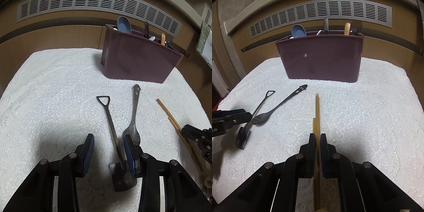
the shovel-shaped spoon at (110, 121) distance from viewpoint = 14.8 cm
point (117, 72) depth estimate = 19.8 cm
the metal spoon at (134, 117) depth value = 16.1 cm
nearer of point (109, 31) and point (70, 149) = point (70, 149)
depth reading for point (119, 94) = 18.7 cm
